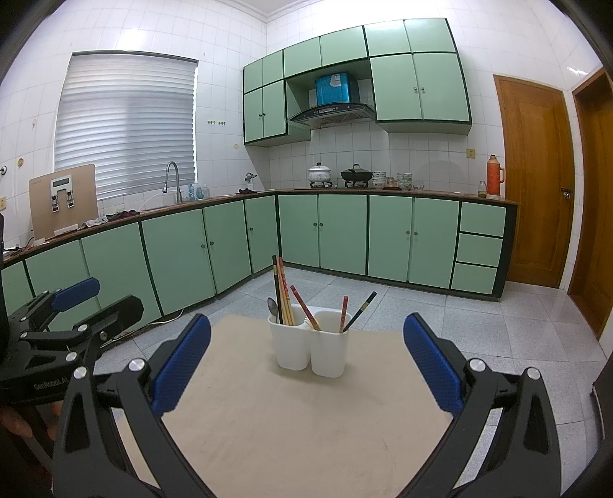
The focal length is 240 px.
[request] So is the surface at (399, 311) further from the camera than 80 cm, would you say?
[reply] Yes
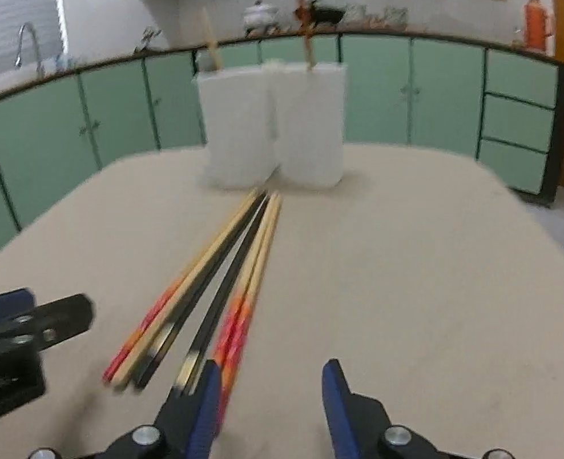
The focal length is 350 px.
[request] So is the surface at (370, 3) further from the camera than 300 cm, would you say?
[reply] No
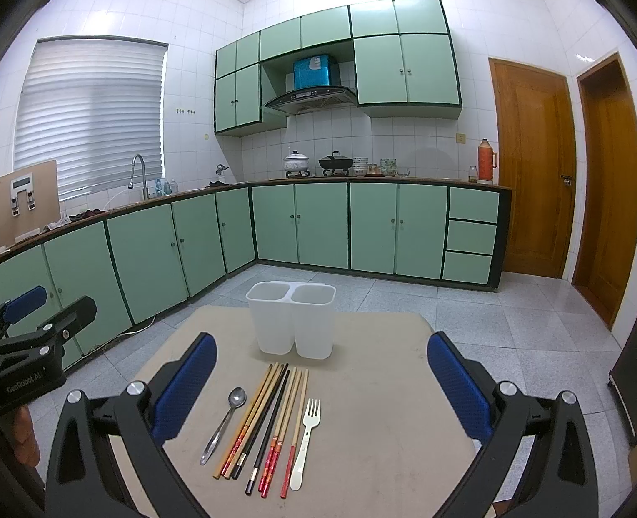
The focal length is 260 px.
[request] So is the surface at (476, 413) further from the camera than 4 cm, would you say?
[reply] Yes
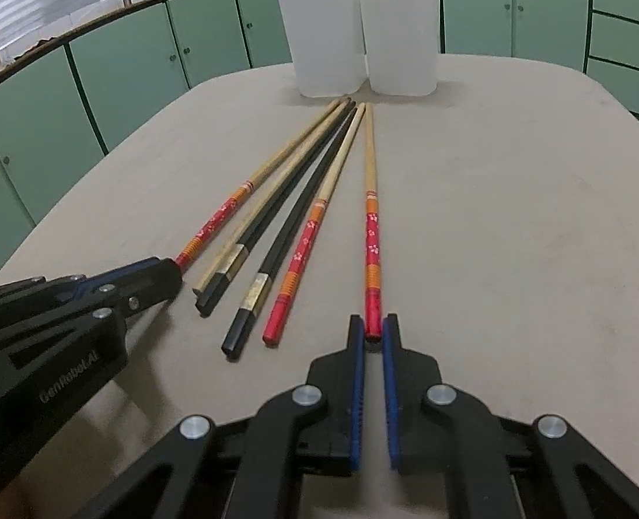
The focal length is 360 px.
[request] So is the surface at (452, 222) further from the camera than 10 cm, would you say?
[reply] Yes
